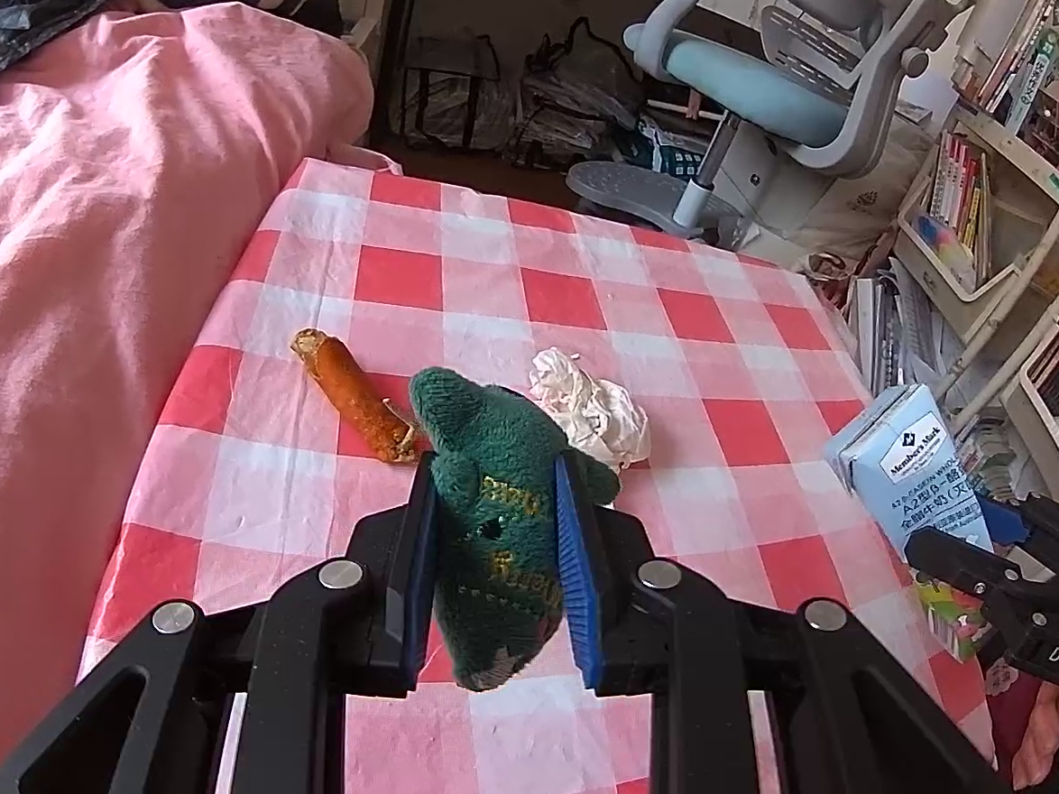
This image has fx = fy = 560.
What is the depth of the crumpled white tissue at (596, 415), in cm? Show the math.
Real size ≈ 8.0 cm
Endpoints: (531, 368), (650, 454)
Size in the image = √((650 − 531)² + (454 − 368)²) = 147 px
Depth = focal length × real size / size in the image = 560 × 8.0 / 147 = 30.5 cm
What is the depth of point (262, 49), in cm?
48.2
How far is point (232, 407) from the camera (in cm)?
25.7
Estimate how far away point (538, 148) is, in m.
1.46
